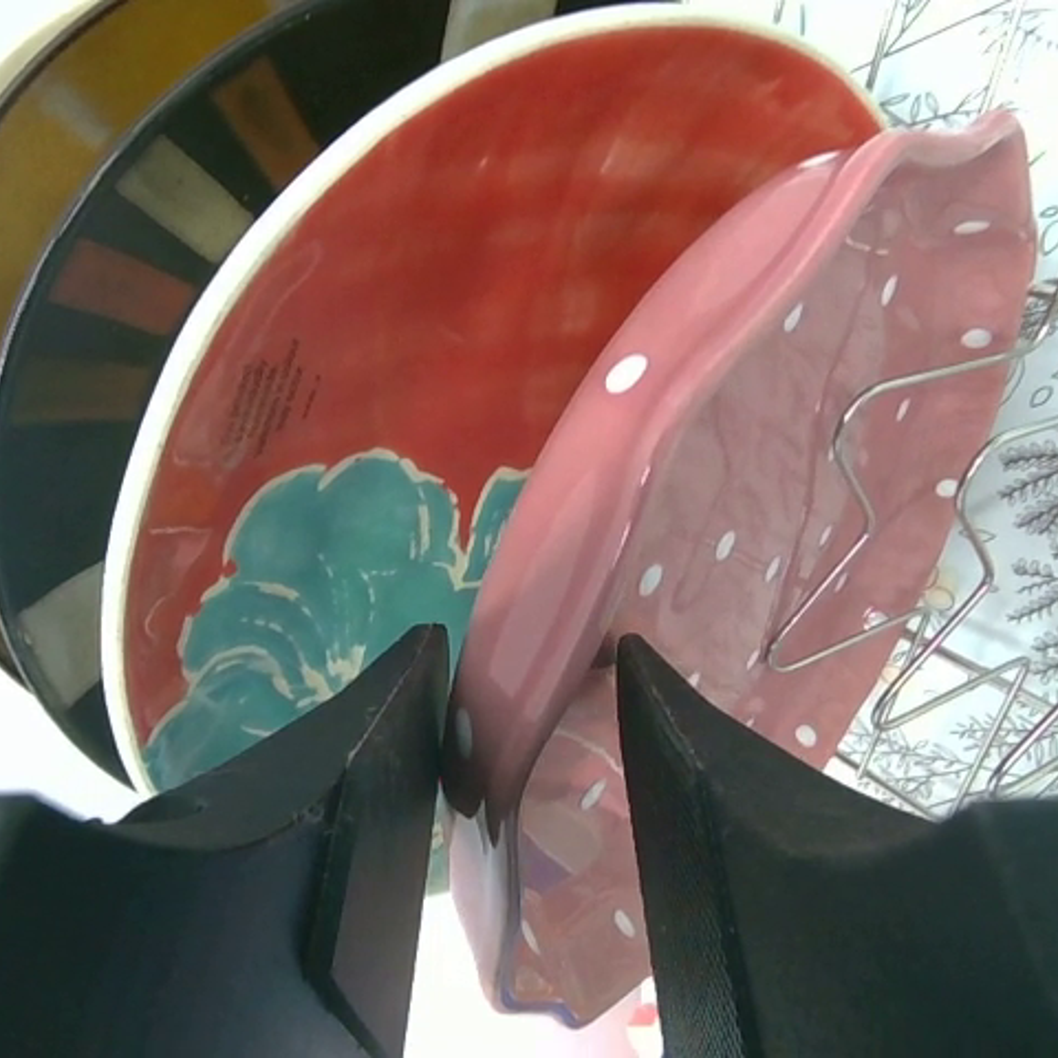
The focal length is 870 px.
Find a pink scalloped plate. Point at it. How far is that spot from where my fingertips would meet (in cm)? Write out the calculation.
Where the fingertips would meet: at (527, 641), depth: about 14.9 cm
Pink scalloped plate: at (688, 516), depth: about 16.5 cm
Ahead = object depth - fingertip depth = 16.5 - 14.9 = 1.6 cm
Right of the fingertips: about 3.1 cm
Down from the fingertips: about -2.2 cm
Straight-line distance = sqrt(ahead^2 + right^2 + down^2) = sqrt(1.6^2 + 3.1^2 + (-2.2)^2) = 4.1 cm
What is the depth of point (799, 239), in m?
0.126
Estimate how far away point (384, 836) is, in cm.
8.6
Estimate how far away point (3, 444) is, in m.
0.152
